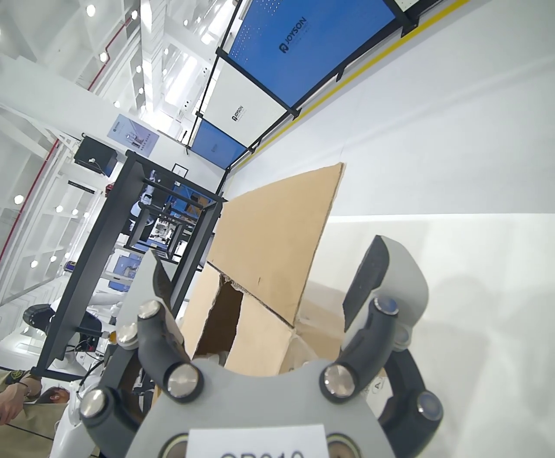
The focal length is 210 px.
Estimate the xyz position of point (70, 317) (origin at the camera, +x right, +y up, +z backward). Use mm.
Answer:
(-650, -284, -656)

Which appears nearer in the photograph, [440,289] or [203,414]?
[203,414]

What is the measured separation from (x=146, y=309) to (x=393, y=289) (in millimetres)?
92

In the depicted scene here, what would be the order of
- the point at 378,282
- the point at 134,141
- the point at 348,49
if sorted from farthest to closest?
the point at 134,141, the point at 348,49, the point at 378,282

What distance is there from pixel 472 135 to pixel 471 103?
0.203 metres

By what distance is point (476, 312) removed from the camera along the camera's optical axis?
172 millimetres

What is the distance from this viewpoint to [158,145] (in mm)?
2955

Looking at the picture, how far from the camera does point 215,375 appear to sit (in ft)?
0.192

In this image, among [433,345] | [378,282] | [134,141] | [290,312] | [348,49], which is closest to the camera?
[378,282]

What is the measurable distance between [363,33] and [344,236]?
2.198m

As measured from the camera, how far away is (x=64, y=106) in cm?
244.6

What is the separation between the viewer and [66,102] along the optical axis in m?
2.454

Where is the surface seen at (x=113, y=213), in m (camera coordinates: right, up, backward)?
(-0.514, 0.053, -0.680)

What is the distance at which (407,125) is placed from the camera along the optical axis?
3.678 feet

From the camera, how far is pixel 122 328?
77 mm

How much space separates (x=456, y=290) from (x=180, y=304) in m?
0.804

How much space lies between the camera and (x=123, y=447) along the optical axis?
51 millimetres

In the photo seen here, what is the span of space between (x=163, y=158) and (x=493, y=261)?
3.470 meters

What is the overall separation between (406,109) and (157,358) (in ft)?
5.212

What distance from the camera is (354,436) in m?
0.047

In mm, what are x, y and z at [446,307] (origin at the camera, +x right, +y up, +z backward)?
(171, -75, -193)

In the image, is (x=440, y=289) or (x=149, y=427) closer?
(x=149, y=427)
